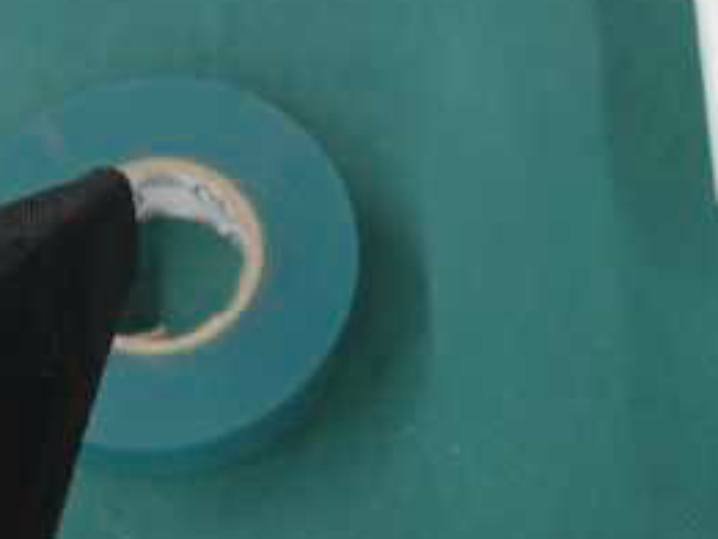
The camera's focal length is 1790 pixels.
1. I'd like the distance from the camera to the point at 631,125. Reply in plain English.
The camera's distance to the point at 631,125 comes out to 33.8 centimeters.
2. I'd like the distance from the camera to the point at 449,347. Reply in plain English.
The camera's distance to the point at 449,347 comes out to 32.1 centimeters.
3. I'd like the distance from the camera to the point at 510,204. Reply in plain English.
The camera's distance to the point at 510,204 comes out to 33.2 centimeters.
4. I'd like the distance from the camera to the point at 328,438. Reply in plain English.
The camera's distance to the point at 328,438 comes out to 31.5 centimeters.
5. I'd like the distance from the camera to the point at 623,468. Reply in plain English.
The camera's distance to the point at 623,468 comes out to 31.3 centimeters.
